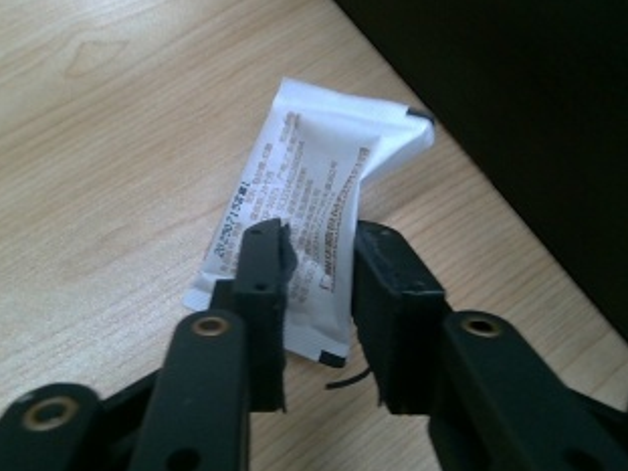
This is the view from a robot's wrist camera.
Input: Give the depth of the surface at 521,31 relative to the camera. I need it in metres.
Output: 0.104
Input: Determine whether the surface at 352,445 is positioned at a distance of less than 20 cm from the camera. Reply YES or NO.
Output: YES
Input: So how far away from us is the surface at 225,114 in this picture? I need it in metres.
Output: 0.134
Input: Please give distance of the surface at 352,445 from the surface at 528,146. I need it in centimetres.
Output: 9.1
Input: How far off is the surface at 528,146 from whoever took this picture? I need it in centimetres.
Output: 12.0
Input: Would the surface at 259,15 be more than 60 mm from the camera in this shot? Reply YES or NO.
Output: YES
